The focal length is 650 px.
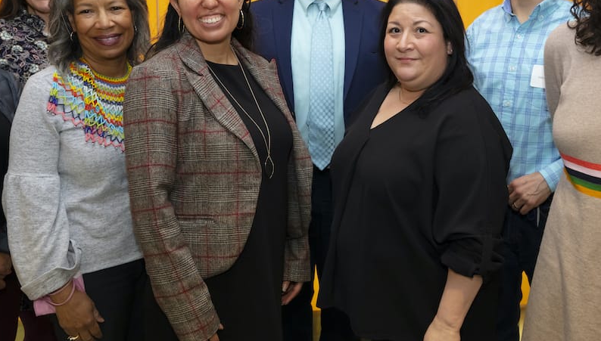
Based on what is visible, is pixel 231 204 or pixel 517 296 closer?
pixel 231 204

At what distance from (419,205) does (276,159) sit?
437mm

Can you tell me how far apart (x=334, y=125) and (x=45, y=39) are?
1169mm

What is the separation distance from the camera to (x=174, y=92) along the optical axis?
174cm

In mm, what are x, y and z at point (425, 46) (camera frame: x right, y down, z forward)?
(358, -358, 1844)

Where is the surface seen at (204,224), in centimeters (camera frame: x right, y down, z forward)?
(-26, 15, 178)

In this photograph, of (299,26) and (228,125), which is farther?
(299,26)

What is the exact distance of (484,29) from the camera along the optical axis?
8.31 ft

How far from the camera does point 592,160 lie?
171 centimetres

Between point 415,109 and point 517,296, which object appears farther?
point 517,296

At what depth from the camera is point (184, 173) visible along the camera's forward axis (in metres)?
1.78

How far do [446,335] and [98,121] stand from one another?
3.72 ft

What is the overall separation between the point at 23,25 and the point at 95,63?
2.44ft

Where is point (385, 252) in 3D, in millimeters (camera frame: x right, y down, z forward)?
(237, 228, 1815)

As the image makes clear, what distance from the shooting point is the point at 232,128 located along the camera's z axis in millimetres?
1781

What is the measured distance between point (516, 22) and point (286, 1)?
947 millimetres

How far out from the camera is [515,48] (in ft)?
7.87

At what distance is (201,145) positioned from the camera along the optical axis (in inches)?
69.5

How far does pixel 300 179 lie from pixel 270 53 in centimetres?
78

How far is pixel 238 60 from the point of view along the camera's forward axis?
6.65 feet

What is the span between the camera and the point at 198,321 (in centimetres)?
177
